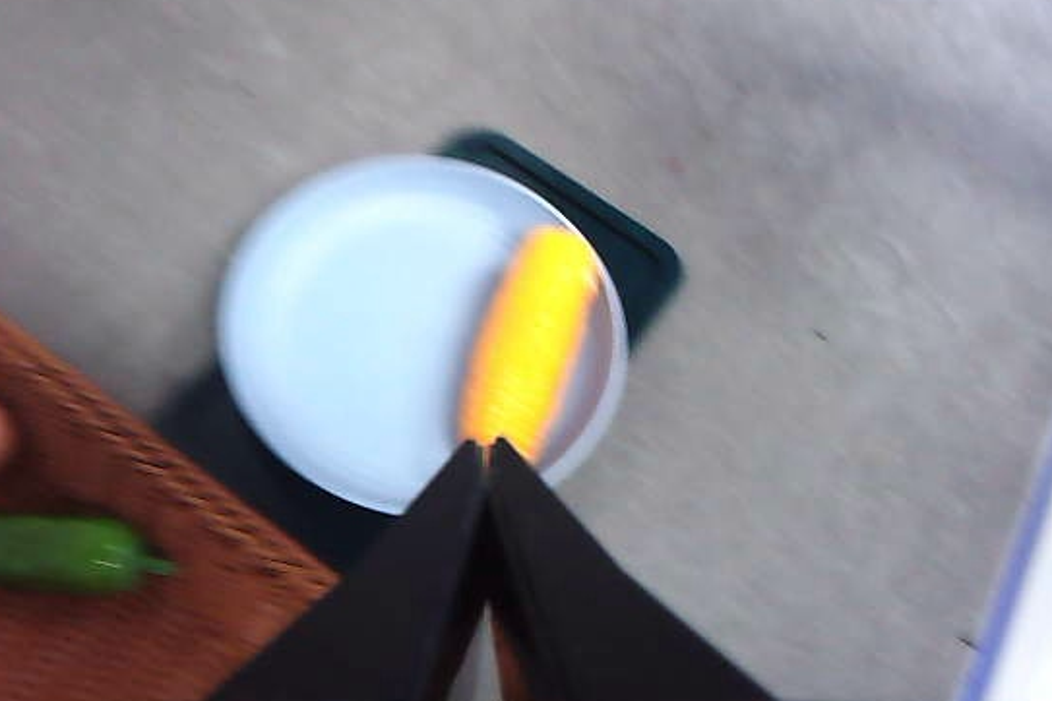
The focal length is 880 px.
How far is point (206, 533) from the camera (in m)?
0.357
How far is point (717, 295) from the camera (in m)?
0.516
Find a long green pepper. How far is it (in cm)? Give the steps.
Pixel: (6, 547)
Edge pixels: (10, 586), (15, 515)
Size in the image = √((15 − 10)² + (586 − 515)²) = 71 px
Physical size ≈ 2.8 cm
Distance from the camera = focal length × physical size ÷ size in the image = 880 × 2.8 ÷ 71 = 34.7 cm
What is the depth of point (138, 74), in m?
0.562
